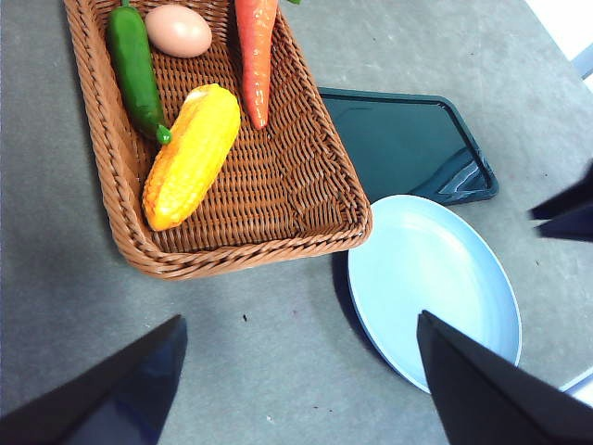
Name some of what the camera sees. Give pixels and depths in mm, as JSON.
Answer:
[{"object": "corn", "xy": [193, 153], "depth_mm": 302}, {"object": "basket", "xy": [278, 177], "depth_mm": 393}]

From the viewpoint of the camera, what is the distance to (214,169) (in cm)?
31.9

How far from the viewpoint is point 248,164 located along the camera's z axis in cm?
38.2

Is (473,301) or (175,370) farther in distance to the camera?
(473,301)

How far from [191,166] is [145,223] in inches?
2.03

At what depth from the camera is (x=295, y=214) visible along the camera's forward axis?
381mm

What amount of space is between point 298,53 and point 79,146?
0.700 feet

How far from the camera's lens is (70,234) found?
29.6 centimetres

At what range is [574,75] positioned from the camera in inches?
36.72

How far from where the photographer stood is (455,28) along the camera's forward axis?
0.762 meters

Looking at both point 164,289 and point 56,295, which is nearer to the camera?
point 56,295

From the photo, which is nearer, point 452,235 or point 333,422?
point 333,422

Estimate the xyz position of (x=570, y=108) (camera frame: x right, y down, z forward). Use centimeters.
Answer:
(52.3, -22.4, 82.9)

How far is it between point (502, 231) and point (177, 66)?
0.424 metres

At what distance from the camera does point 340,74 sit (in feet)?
1.752

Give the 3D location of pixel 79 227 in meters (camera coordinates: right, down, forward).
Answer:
(-0.159, 0.003, 0.300)

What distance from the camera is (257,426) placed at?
0.956 feet
